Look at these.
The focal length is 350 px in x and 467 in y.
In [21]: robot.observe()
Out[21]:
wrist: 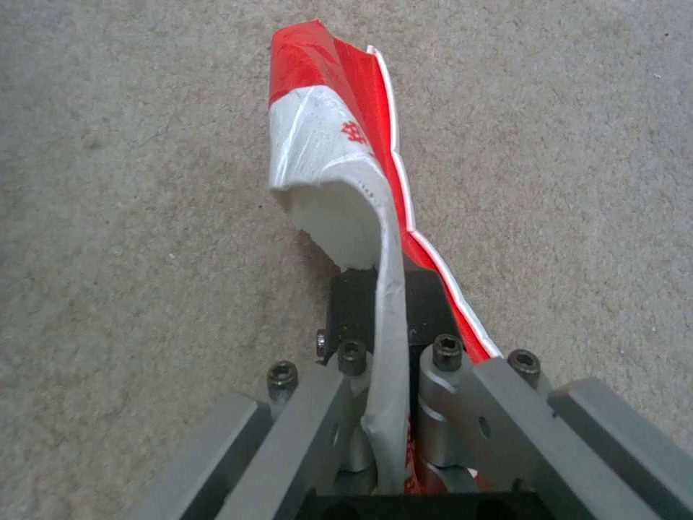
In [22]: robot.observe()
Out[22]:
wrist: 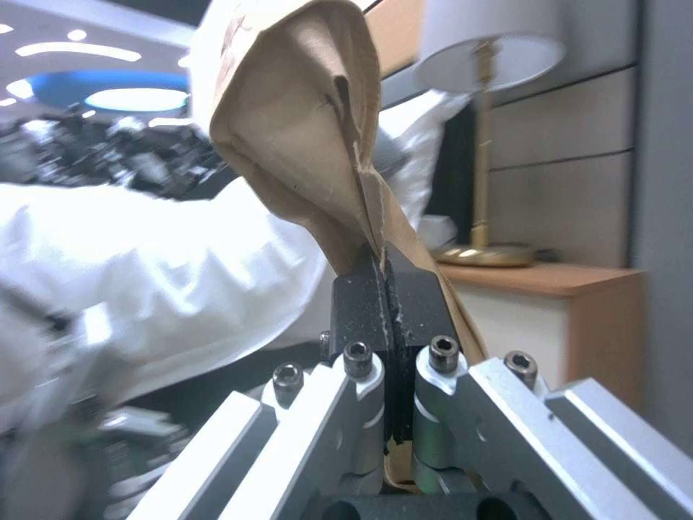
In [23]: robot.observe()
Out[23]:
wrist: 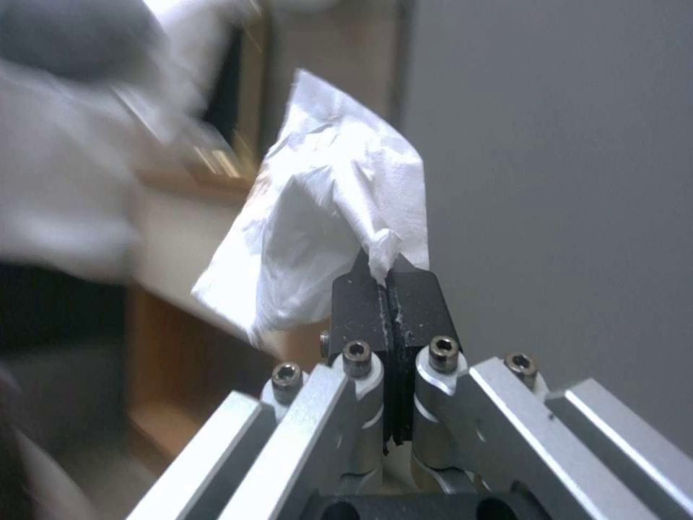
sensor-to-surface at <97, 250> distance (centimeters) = 60
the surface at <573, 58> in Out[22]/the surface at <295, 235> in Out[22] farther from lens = surface at <573, 58> in Out[22]
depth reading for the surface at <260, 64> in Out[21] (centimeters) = 18
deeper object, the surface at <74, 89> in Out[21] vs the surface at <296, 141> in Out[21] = surface at <74, 89> in Out[21]
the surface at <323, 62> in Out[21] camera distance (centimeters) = 13
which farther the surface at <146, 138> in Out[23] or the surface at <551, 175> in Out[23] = surface at <146, 138> in Out[23]
